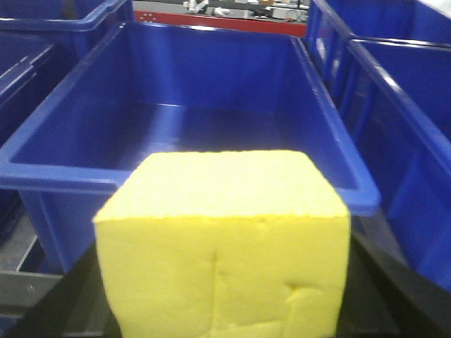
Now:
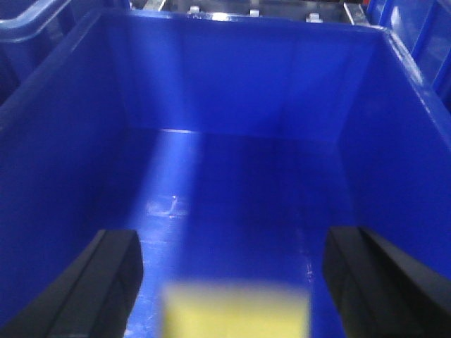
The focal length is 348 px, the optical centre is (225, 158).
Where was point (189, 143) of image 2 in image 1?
[178, 113]
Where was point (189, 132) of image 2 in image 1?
[177, 106]
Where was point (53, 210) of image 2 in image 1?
[101, 122]
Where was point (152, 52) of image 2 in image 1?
[154, 49]
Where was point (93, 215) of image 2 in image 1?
[117, 141]
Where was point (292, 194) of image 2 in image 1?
[242, 136]
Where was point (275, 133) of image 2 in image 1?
[233, 106]
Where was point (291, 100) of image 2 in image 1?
[242, 82]
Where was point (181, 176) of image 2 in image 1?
[171, 126]
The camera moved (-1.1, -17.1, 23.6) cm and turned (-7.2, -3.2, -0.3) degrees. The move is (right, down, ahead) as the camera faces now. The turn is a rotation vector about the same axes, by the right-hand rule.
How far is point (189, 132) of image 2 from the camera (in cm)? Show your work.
Same point in image 1: (177, 106)
Lens distortion: small
Corrected for the turn = (177, 106) rotated by (7.2, 3.2, 0.3) degrees = (196, 60)
Parallax in y = 60 - 132 = -72 px
Pixels from centre = 60 - 158 = -98 px
Depth = (focal length * move down - pixels from centre * move ahead) / parallax = (348 * (-17.1) - (-98) * 23.6) / (-72) = (-5950.8 - (-2312.8)) / (-72) = -3638 / (-72) = 50.5 cm
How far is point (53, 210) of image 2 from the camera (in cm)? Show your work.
Same point in image 1: (101, 122)
Lens distortion: small
Corrected for the turn = (101, 122) rotated by (7.2, 3.2, 0.3) degrees = (120, 77)
Parallax in y = 77 - 210 = -133 px
Pixels from centre = 77 - 158 = -81 px
Depth = (focal length * move down - pixels from centre * move ahead) / parallax = (348 * (-17.1) - (-81) * 23.6) / (-133) = (-5950.8 - (-1911.6)) / (-133) = -4039.2 / (-133) = 30.4 cm
